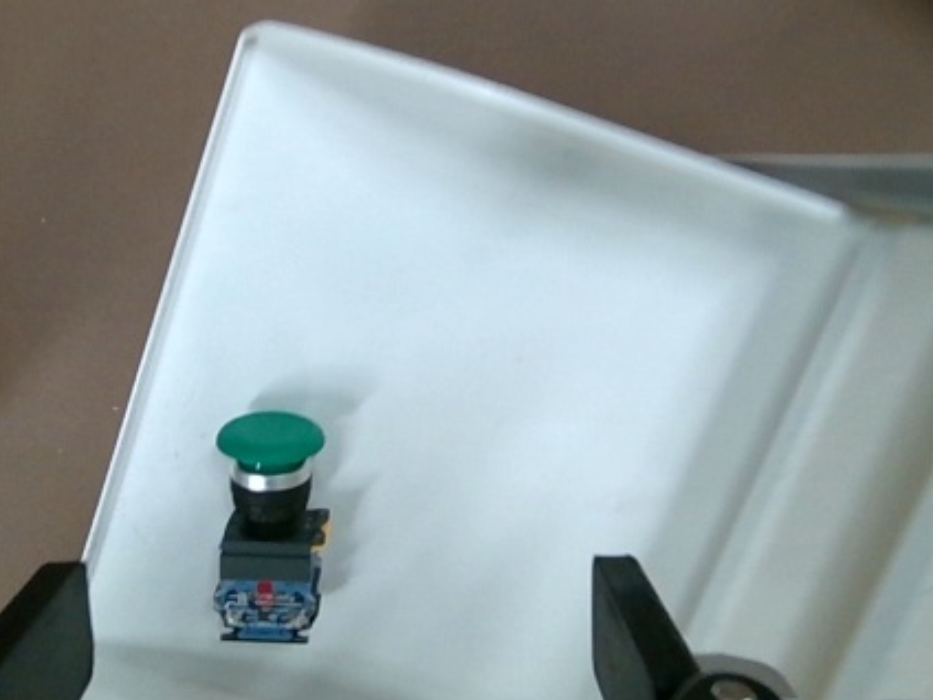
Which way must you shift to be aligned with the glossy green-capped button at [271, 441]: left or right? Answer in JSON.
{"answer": "left"}
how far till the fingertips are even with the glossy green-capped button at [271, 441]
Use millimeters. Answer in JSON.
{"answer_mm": 138}
